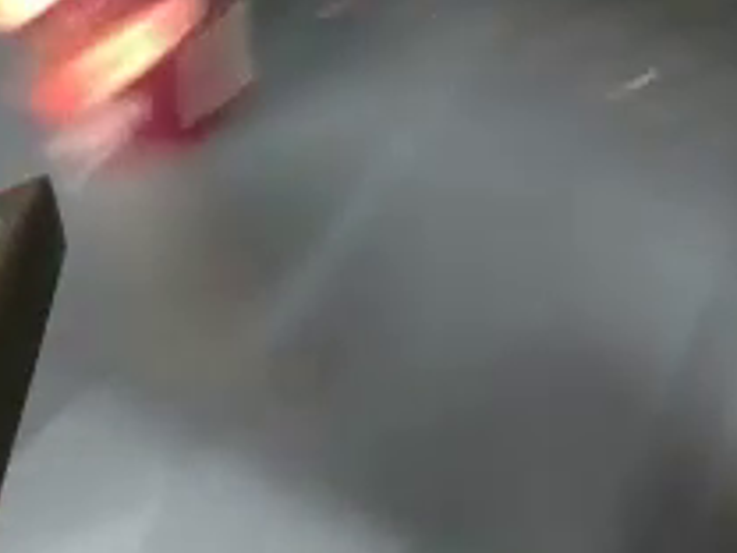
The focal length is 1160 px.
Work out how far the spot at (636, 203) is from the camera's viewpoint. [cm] 38.6 centimetres
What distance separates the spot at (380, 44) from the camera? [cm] 41.8 centimetres
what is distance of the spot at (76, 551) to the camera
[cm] 32.5 centimetres
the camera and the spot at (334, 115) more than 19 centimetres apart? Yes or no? yes
